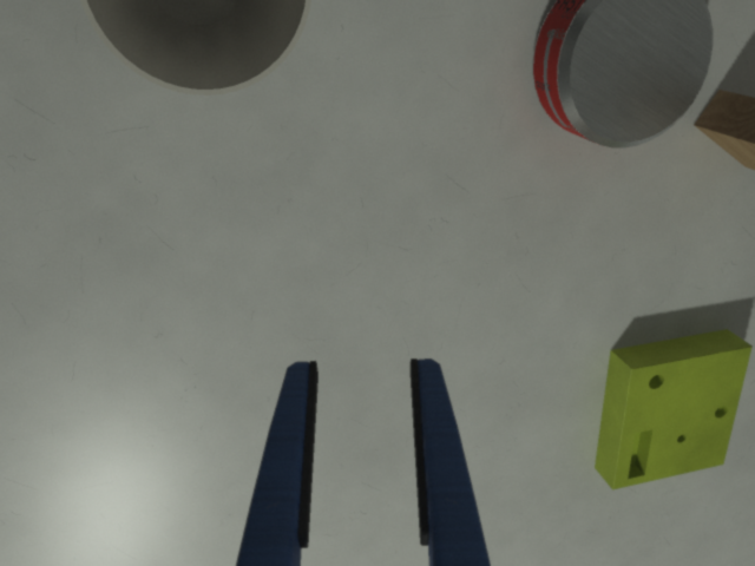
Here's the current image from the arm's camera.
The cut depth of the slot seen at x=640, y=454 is 12 millimeters.
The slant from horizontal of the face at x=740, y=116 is 90°.
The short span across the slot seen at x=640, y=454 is 13 millimeters.
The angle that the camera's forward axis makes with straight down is 29°.
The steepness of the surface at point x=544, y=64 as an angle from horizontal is 90°.
